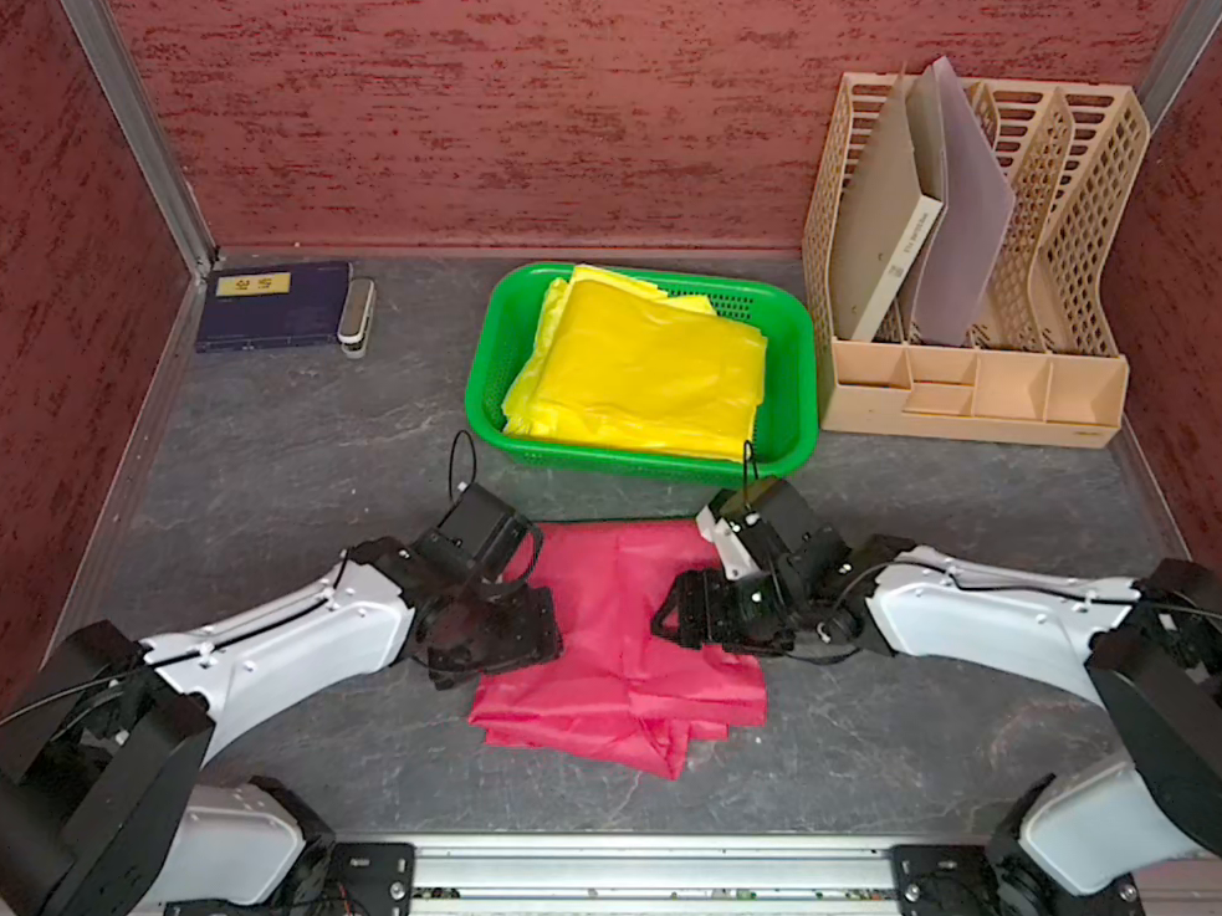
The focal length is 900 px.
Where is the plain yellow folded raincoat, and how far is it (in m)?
(618, 361), 1.020 m
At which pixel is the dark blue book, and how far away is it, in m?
(276, 305), 1.153 m
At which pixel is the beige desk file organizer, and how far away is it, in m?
(1047, 366), 1.010 m
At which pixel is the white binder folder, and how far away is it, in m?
(874, 259), 0.967 m
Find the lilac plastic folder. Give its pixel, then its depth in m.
(976, 210), 0.950 m
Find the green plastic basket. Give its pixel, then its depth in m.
(762, 298), 1.065 m
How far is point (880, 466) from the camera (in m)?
1.030
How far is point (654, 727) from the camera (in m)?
0.814
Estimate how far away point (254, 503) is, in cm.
98.9
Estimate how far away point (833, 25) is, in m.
0.996
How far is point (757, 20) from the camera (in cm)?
99.0
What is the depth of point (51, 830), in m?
0.426
